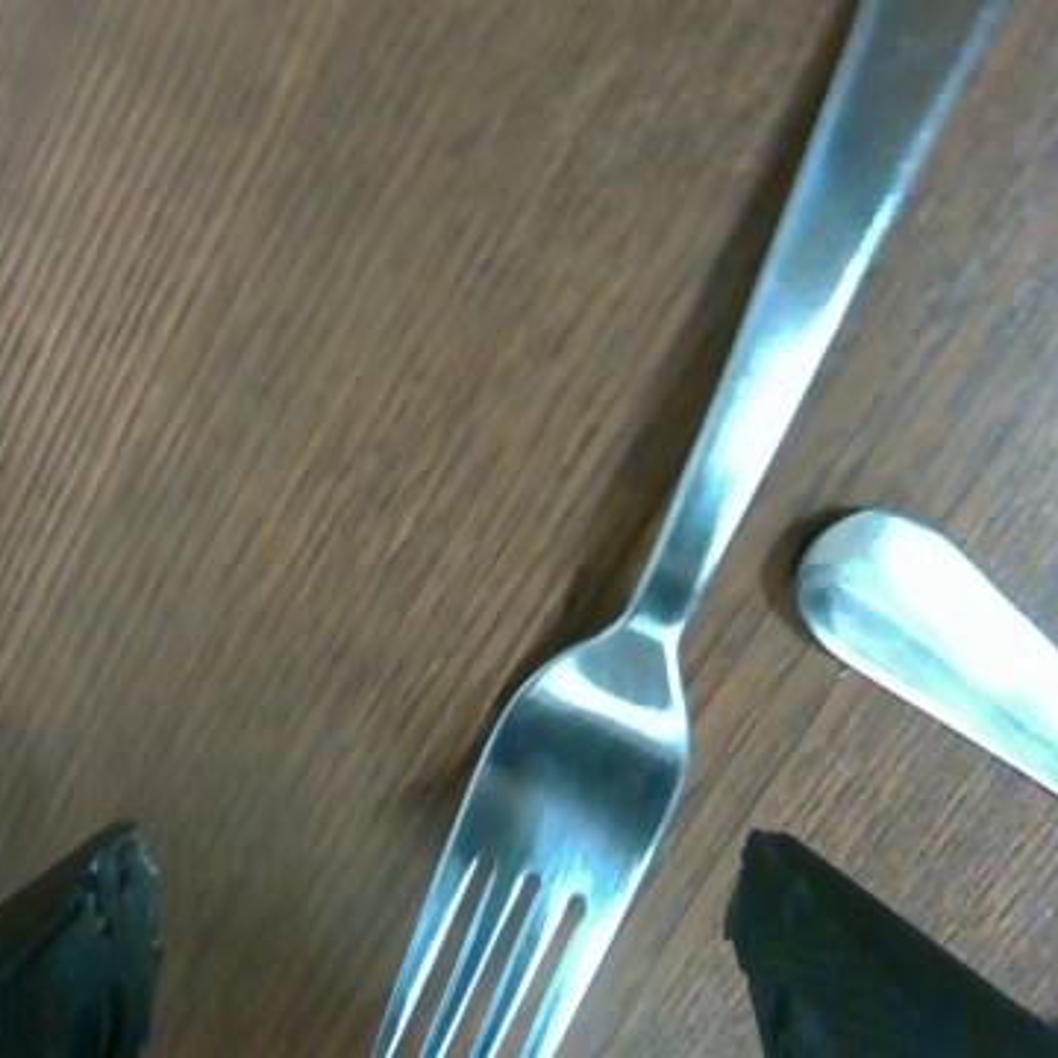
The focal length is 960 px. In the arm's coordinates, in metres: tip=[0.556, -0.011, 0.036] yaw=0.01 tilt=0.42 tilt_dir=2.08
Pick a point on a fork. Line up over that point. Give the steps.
Fork: pixel (571, 803)
Where the gripper would land: (499, 760)
Gap right in the image ≈ 0.010 m
Gap up in the image ≈ -0.005 m
Image right, in the arm's axes = (cos(yaw), sin(yaw)) = (cos(0.01), sin(0.01)) = (1.000, 0.010)
Image up, in the arm's axes = (-sin(yaw), cos(yaw)) = (-0.010, 1.000)
Move = gap right × image right + gap up × image up = 0.010 × (1.000, 0.010) + (-0.005) × (-0.010, 1.000) = (0.010, -0.005) m
Target = tip + move = (0.556, -0.011) + (0.010, -0.005) = (0.566, -0.016) m
Length of the move = √(0.010² + (-0.005)²) = 0.011 m
Lined up to begin with (within 0.02 m)? 0.011 < 0.02, so yes
